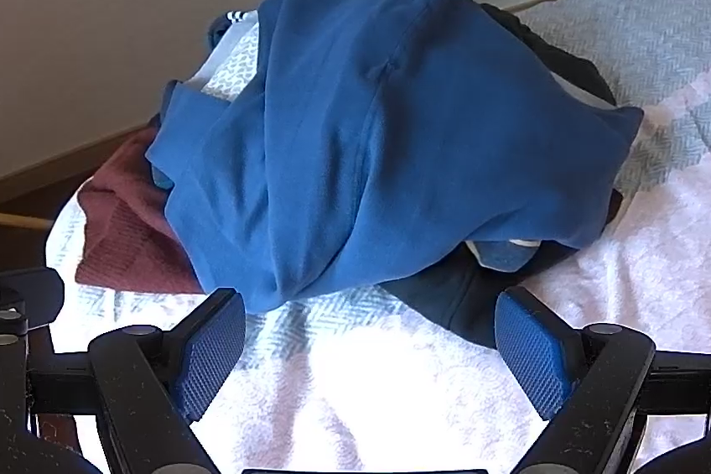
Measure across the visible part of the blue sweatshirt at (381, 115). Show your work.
Physical span ≈ 41.5 cm
Opposite edges: (146, 156), (567, 84)
Span in pixels = √((567 − 146)² + (156 − 84)²) = 427 px
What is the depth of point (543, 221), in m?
0.494
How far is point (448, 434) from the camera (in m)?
0.466
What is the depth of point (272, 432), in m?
0.459
